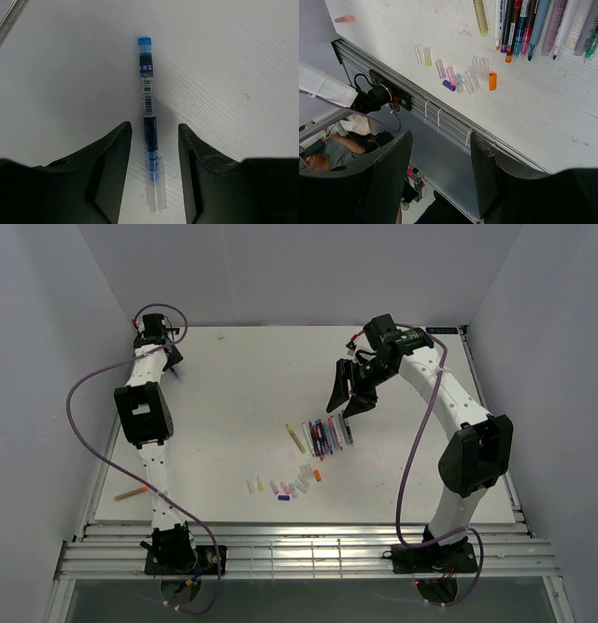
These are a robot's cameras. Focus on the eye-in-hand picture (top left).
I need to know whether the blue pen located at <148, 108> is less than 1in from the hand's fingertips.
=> yep
